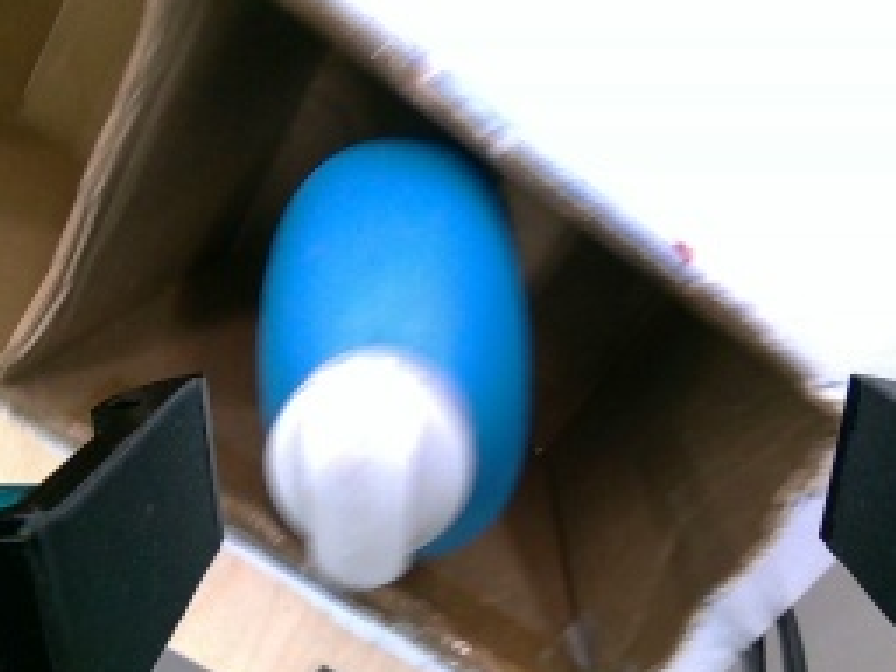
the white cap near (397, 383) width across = 3.4cm
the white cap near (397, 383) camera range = 11.6cm
